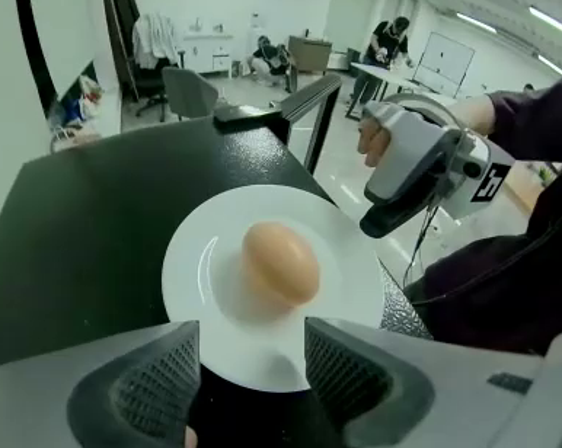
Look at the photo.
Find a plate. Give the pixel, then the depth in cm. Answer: (203, 266), 14.9cm
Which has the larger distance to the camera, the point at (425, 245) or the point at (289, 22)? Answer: point at (289, 22)
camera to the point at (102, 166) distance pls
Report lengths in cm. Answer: 19.9
